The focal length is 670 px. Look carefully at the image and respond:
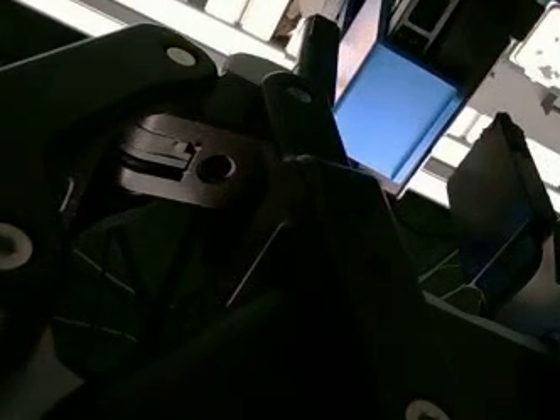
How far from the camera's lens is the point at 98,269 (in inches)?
57.25

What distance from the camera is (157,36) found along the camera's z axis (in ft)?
0.356

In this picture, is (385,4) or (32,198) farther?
(385,4)

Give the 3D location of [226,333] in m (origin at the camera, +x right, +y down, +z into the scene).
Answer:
(-0.006, 0.014, 0.077)

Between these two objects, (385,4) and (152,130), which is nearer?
(152,130)

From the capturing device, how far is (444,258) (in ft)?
4.599

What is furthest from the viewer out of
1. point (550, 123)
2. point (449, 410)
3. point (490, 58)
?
point (550, 123)

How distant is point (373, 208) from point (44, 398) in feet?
0.150

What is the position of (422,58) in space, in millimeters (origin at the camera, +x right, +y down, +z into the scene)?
(29, -31, 132)

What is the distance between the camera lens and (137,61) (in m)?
0.101

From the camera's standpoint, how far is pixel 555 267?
110 mm

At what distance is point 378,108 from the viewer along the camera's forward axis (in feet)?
0.447

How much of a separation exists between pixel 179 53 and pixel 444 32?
0.054 m

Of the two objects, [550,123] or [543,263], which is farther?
[550,123]

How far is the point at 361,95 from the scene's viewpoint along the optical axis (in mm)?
135

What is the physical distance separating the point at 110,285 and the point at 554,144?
4.237 ft

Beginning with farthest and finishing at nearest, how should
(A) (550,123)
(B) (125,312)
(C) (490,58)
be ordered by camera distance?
(B) (125,312), (A) (550,123), (C) (490,58)

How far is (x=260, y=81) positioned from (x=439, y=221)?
1275 millimetres

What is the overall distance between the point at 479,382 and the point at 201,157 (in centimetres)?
5.2

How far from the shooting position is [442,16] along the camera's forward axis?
0.127 metres

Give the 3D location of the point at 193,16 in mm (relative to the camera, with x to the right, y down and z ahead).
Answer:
(-39, -87, 297)

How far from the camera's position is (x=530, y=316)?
10.6cm

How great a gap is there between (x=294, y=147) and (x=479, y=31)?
0.172ft
